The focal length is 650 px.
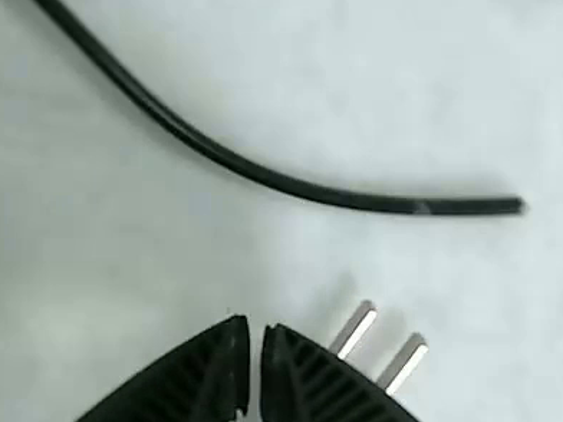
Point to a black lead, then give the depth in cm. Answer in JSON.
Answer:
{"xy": [196, 138], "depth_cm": 12.5}

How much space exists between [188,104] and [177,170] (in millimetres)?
13

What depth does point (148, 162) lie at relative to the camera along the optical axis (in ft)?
0.42

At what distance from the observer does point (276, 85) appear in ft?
0.41

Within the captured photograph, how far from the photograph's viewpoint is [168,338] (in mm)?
136

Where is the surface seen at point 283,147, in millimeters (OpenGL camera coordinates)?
(0, 12, -126)

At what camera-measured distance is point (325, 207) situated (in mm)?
129

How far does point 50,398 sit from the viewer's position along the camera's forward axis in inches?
5.50

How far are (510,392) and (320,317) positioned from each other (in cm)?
4.4

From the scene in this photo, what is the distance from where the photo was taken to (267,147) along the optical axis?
126 mm

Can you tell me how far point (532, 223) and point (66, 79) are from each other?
0.309 ft

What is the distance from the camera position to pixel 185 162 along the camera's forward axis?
0.417ft

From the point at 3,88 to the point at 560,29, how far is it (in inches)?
4.06

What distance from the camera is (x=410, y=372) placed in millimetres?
137

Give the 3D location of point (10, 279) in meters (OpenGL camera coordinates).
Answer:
(-0.056, -0.014, -0.134)
